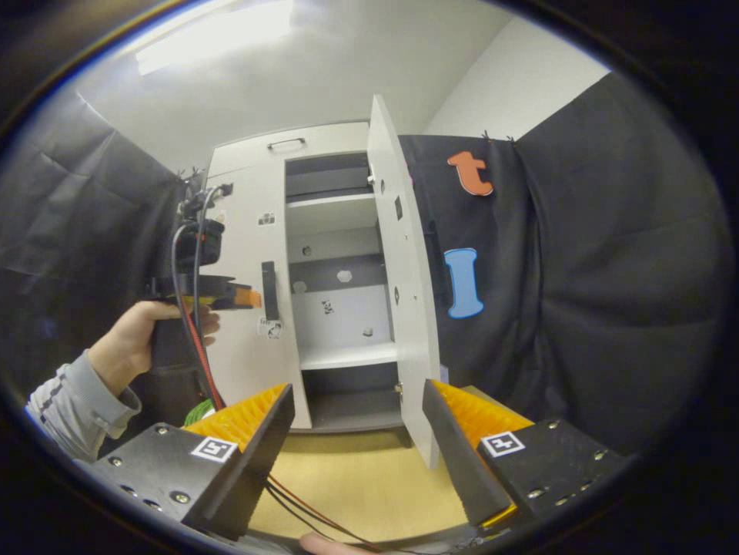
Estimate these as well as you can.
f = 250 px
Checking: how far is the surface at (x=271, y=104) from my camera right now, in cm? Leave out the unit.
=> 131.2
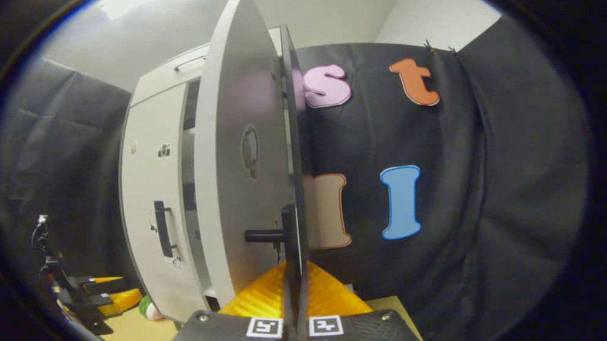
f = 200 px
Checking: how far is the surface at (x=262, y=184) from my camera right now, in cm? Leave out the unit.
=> 17.6
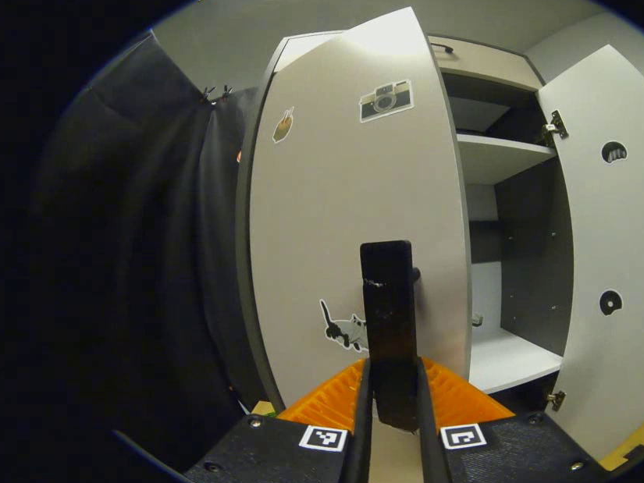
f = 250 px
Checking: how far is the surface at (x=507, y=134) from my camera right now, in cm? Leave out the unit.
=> 40.7
